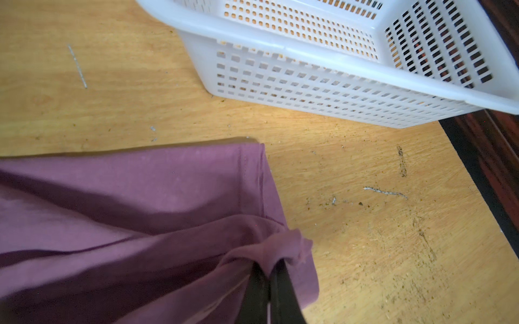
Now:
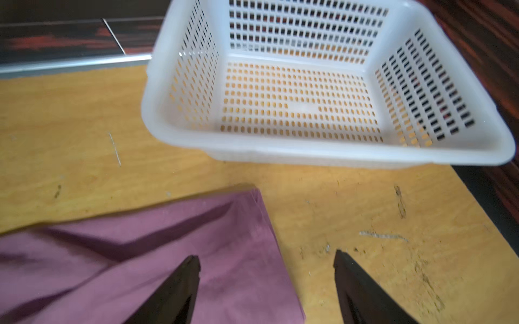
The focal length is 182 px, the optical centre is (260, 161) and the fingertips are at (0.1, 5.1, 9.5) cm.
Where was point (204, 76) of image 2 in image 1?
out of view
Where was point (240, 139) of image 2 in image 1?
[265, 35]
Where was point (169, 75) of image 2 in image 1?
out of view
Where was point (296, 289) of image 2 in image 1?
[302, 239]
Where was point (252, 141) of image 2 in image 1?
[281, 40]
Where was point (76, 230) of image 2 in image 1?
[14, 168]
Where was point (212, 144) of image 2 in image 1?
[229, 32]
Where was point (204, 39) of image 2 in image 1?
out of view
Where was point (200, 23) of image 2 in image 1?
out of view
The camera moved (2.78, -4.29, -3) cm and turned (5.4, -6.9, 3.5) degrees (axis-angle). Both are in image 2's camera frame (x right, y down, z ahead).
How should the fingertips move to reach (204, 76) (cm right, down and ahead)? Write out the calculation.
Match in image 1: out of view, so can't triangulate
Depth by eye ≈ 24.1 cm
Right of the camera ≈ -7.5 cm
Down from the camera ≈ -10.5 cm
From the fingertips = (right, down, depth) - fingertips = (-7.5, -10.5, 24.1) - (0.1, 5.1, 9.5) = (-7.6, -15.6, 14.6) cm
Between the fingers? no
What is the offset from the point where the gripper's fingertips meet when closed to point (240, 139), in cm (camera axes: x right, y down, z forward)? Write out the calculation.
Match in image 1: (265, 35)
Lens distortion: small
Corrected for the turn = (265, 35) rotated by (-5.4, 6.9, -3.5) degrees = (279, 57)
Disparity in y = 57 - 139 = -82 px
Pixels from centre = 57 - 161 = -104 px
Depth = (focal length · move down - pixels from centre · move ahead) / disparity = (182 · (-4.29) - (-104) · (-3)) / (-82) = (-780.78 - 312) / (-82) = -1092.78 / (-82) = 13.3 cm
Right of the camera = (x - centre x) · depth / focal length = (240 - 260) · 13.3 / 182 = -1.5 cm
Down from the camera = (y - centre y) · depth / focal length = (139 - 161) · 13.3 / 182 = -1.6 cm
From the fingertips = (right, down, depth) - fingertips = (-1.5, -1.6, 13.3) - (0.1, 5.1, 9.5) = (-1.6, -6.7, 3.8) cm
Between the fingers? no
